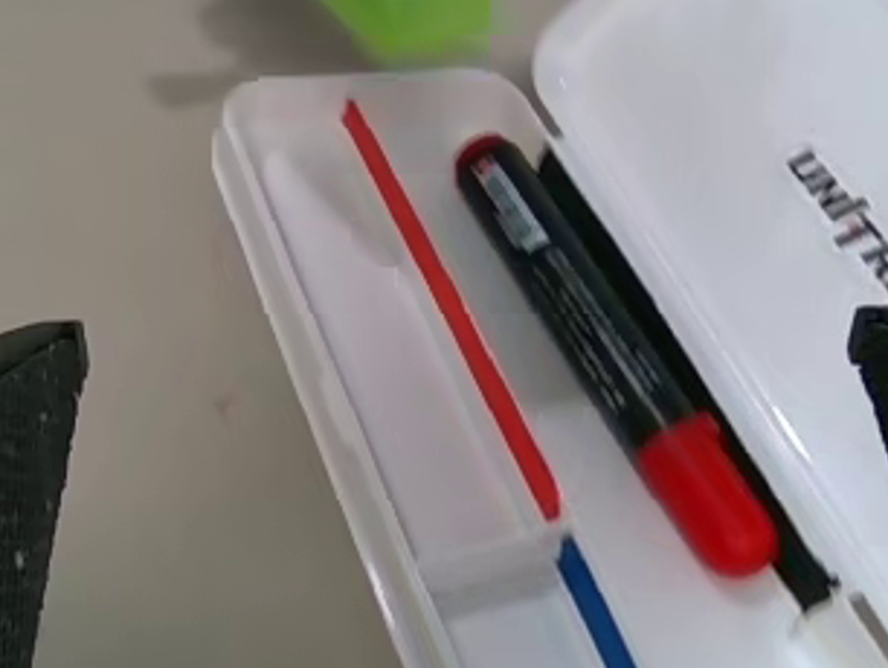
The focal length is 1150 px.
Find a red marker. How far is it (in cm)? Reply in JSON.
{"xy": [677, 448], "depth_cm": 24.5}
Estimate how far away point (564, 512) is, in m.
0.234
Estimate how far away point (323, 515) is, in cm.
24.1
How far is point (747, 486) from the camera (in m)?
0.245
